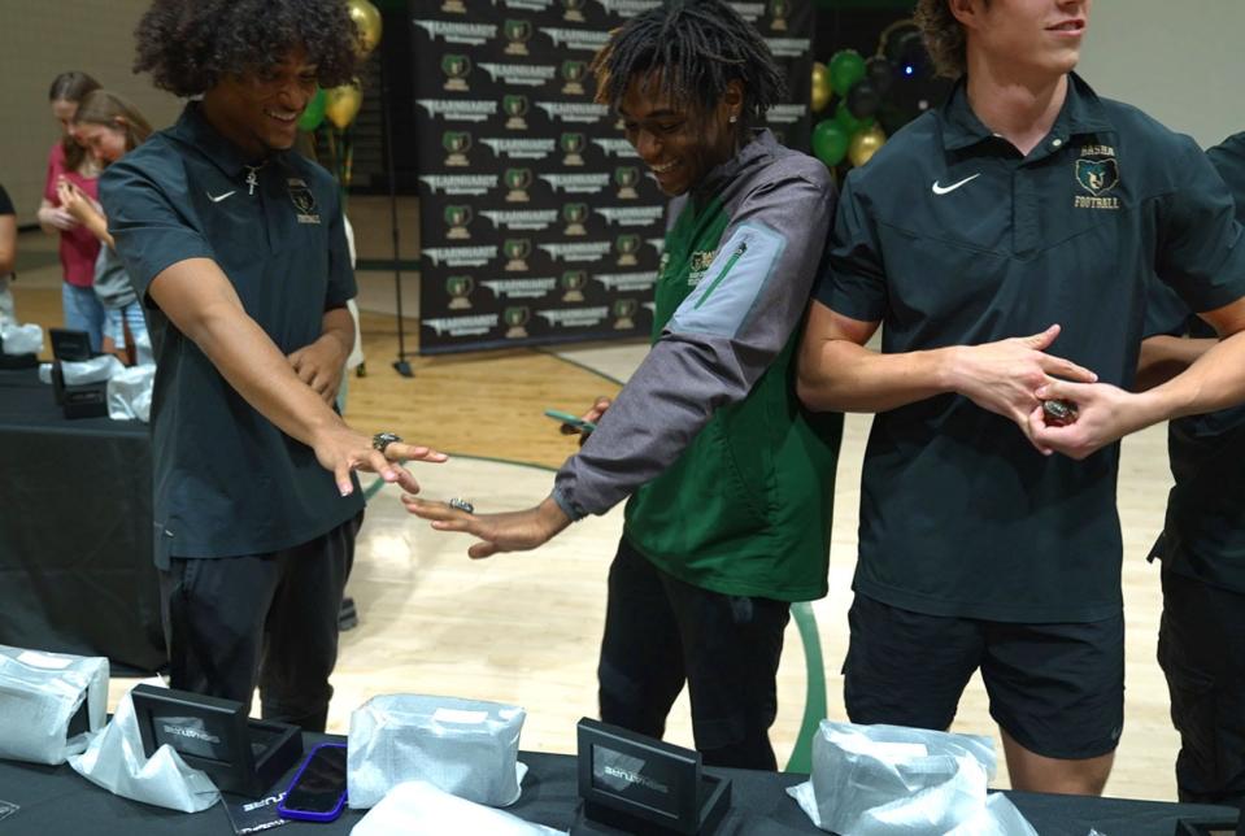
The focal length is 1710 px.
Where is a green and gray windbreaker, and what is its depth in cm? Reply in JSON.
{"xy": [725, 392], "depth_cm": 213.9}
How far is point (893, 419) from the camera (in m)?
2.204
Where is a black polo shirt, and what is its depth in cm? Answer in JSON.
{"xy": [275, 287], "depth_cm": 243.3}
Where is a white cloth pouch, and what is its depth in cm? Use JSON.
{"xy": [435, 748], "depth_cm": 194.0}
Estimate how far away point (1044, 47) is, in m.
2.021
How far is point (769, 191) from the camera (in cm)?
218.9
